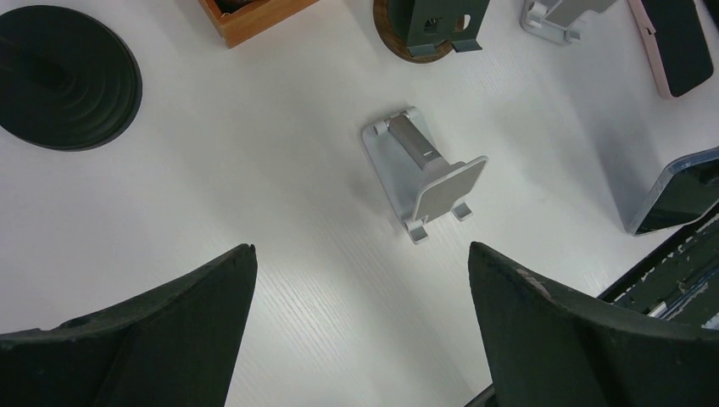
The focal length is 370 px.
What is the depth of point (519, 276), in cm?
10.2
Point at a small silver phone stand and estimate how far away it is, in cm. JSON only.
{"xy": [427, 186], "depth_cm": 27.7}
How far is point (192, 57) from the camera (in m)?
0.32
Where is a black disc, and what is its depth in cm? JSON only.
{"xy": [70, 118], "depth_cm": 28.8}
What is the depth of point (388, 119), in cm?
35.8
